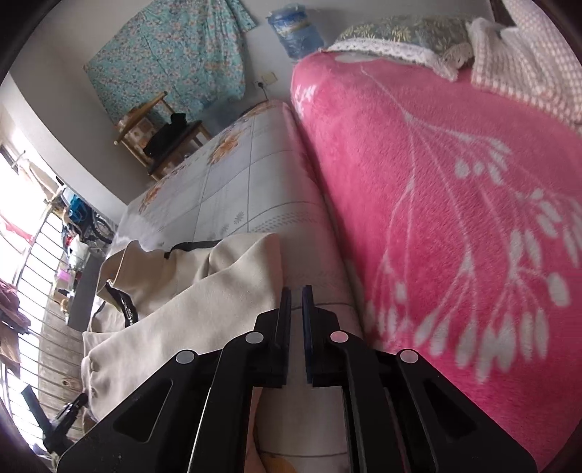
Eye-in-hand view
Input: What's the z-distance of the surface at (x=112, y=197) from the camera in centimeters?
Output: ~117.6 centimeters
Input: how far away is the pink blanket at (x=455, y=218) from the camera in this shot
Measure in centimeters.
Output: ~10.0 centimeters
Input: Which is closer to where the photo was taken from, the surface at (x=237, y=201) or the jacket at (x=204, y=291)?
Output: the jacket at (x=204, y=291)
Input: Now find how far the pink blanket at (x=455, y=218) is from the jacket at (x=204, y=291). Measure in centimeters.
Output: ~17.4 centimeters
Input: Estimate the camera's range to the surface at (x=324, y=137). Measure in centimeters.
Output: ~21.8 centimeters
Input: Quick check: how far is the surface at (x=215, y=271) from the surface at (x=381, y=370) in centimeters?
Output: ~14.6 centimeters
